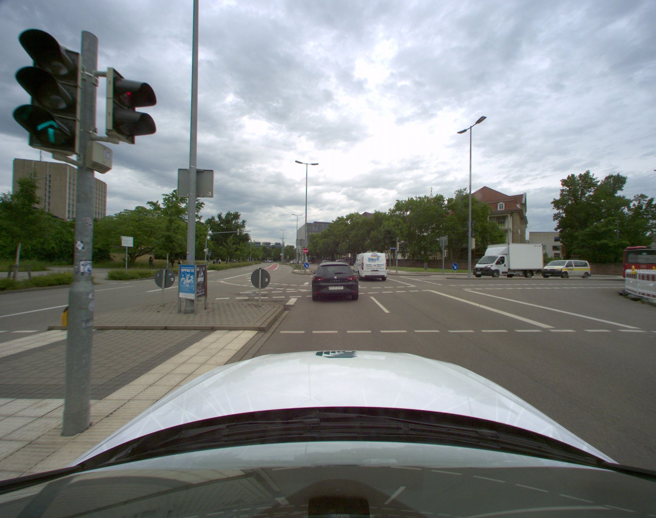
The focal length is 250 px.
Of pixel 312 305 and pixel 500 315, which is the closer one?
pixel 500 315

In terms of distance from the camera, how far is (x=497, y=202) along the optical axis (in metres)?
65.8

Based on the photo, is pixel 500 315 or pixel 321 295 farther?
pixel 321 295

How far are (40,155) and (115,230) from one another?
3648 cm

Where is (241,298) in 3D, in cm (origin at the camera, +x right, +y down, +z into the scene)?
(-370, 166, 1001)

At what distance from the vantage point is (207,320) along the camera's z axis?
5.82 m

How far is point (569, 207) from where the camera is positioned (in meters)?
54.3

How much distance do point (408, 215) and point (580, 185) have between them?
36.9m

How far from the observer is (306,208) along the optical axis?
27.6 meters

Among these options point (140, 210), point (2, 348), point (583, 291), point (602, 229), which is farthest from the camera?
point (602, 229)

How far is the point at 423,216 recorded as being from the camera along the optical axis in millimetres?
65248

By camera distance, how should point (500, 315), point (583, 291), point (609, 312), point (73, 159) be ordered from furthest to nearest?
point (583, 291), point (609, 312), point (500, 315), point (73, 159)

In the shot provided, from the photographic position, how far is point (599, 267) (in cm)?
4860

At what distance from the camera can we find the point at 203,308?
7302 mm

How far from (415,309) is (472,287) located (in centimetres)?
842

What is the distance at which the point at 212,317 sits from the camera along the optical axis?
6.25m

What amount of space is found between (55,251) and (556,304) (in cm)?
4592

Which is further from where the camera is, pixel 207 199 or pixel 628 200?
pixel 628 200

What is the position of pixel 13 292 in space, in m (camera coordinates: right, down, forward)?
(-15.34, 1.64, 11.78)

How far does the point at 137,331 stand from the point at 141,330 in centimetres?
12

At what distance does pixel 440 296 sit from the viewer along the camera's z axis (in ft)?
33.8

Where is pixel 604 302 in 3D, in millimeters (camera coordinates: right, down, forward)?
(10415, 1708, 9398)

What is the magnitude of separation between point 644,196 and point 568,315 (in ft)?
221
